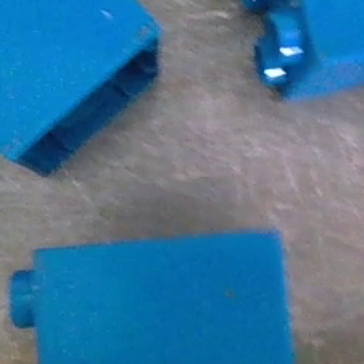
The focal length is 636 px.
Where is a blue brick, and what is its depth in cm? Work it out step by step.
Position in the image: (163, 338)
Endpoints: (37, 357), (290, 330)
Span in the image = √((290 − 37)² + (357 − 330)²) = 254 px
Actual span ≈ 3.9 cm
Distance from the camera = focal length × actual span ÷ span in the image = 636 × 3.9 ÷ 254 = 9.8 cm
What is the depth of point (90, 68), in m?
0.099
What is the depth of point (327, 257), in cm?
13.5
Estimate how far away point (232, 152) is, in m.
0.134
